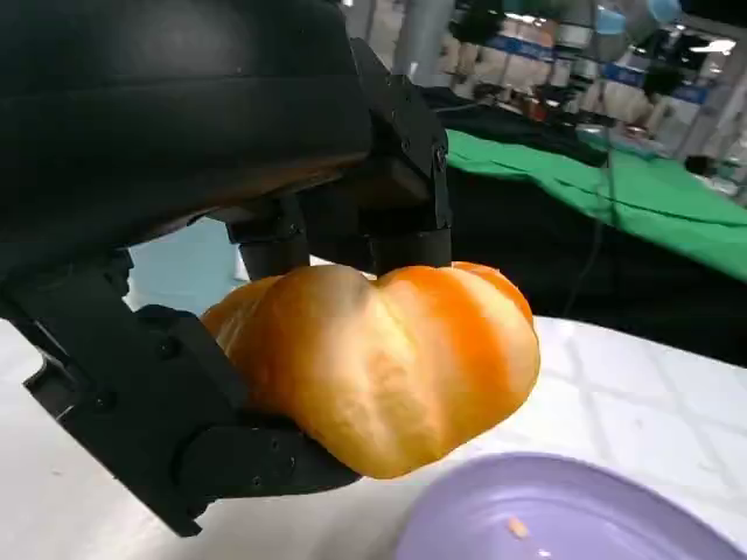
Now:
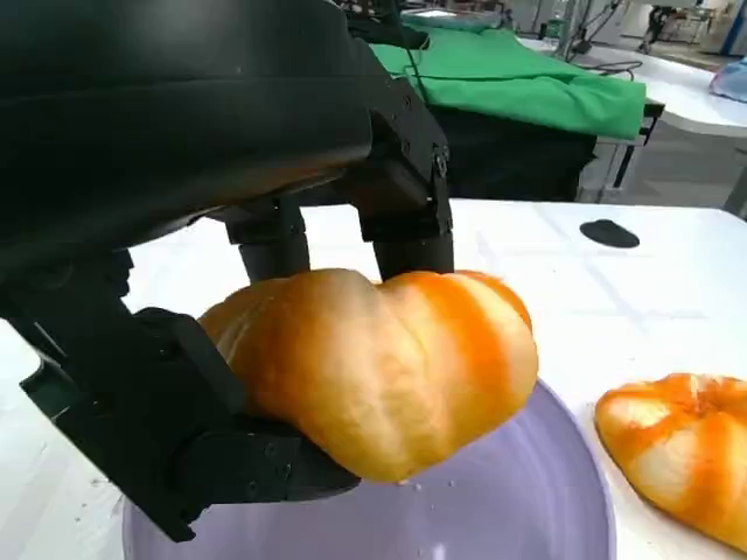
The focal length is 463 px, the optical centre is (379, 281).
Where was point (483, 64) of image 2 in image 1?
[672, 199]
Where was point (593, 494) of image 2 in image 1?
out of view
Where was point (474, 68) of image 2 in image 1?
[664, 201]
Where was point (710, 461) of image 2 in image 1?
out of view
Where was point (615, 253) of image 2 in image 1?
out of view
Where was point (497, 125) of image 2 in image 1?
[684, 266]
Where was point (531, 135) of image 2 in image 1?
[720, 285]
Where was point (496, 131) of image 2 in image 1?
[681, 272]
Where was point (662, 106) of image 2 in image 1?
out of view
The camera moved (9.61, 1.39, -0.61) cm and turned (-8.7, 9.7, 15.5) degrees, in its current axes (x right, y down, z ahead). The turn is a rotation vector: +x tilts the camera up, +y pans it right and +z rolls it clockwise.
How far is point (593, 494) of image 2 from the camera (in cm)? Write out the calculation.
Match in image 1: out of view, so can't triangulate
Depth by eye: about 19.3 cm
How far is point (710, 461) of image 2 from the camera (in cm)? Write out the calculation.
Match in image 1: out of view, so can't triangulate
Depth by eye: about 19.8 cm
